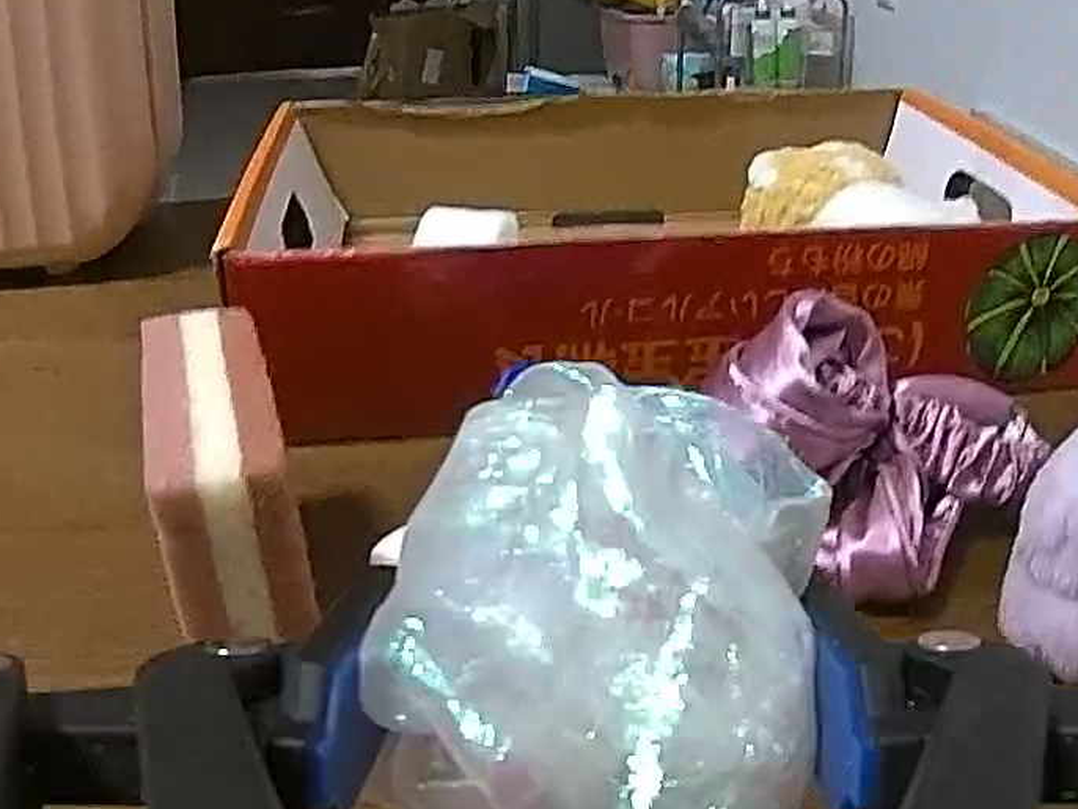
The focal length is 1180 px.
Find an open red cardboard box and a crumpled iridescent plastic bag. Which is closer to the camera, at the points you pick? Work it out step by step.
Open red cardboard box: at (684, 308), depth ≈ 38.9 cm
Crumpled iridescent plastic bag: at (605, 622), depth ≈ 11.3 cm
Compare the depths: 11.3 < 38.9
Answer: crumpled iridescent plastic bag
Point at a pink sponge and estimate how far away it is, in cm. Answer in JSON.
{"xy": [220, 473], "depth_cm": 24.2}
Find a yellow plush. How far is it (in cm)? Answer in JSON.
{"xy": [817, 183], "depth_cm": 50.0}
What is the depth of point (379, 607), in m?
0.12
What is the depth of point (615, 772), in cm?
10.5
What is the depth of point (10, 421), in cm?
40.2
